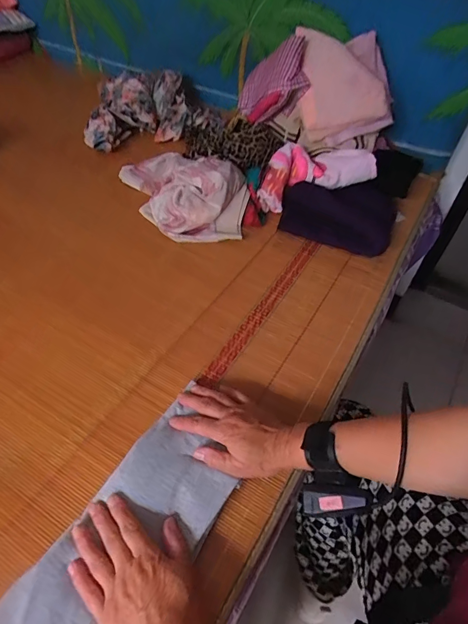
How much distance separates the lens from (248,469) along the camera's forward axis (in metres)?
0.449

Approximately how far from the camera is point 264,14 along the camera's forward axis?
2.890 ft

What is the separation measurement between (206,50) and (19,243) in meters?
0.697

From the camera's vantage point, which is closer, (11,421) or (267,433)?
(267,433)

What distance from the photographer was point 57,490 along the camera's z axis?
463 millimetres

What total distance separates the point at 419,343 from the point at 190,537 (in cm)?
131.5

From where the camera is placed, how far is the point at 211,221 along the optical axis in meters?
0.756

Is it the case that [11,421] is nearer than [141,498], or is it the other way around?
[141,498]

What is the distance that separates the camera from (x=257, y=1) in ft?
2.872

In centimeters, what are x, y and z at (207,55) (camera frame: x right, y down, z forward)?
(-7.0, -67.2, 102.3)

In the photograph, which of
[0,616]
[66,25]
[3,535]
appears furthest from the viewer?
[66,25]

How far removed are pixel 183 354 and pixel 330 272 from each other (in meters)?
0.324

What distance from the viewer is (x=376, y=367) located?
1552 mm

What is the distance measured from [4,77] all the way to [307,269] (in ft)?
3.992

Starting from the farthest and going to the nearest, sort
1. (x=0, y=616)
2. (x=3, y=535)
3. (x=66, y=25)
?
(x=66, y=25)
(x=3, y=535)
(x=0, y=616)

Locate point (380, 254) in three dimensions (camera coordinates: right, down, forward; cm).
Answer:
(29.1, -11.4, 77.4)

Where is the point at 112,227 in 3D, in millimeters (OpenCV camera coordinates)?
(-242, -167, 776)

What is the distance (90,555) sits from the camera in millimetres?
399

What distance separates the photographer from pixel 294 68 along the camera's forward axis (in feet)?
2.477

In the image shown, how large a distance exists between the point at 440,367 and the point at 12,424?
147.1 centimetres

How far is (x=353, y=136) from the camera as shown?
842 mm

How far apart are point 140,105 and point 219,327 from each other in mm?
674

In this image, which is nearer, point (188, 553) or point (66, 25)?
point (188, 553)
